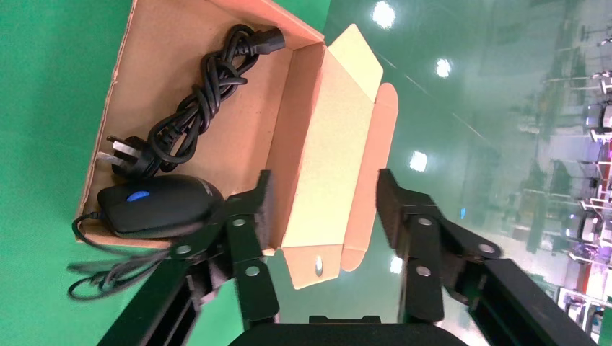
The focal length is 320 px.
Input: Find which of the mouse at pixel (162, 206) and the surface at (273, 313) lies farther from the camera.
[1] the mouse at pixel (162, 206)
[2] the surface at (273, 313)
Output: 1
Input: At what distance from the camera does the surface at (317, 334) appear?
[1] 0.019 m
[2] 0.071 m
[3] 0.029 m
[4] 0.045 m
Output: 2
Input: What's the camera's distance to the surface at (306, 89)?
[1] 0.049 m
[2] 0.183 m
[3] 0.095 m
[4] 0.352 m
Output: 4
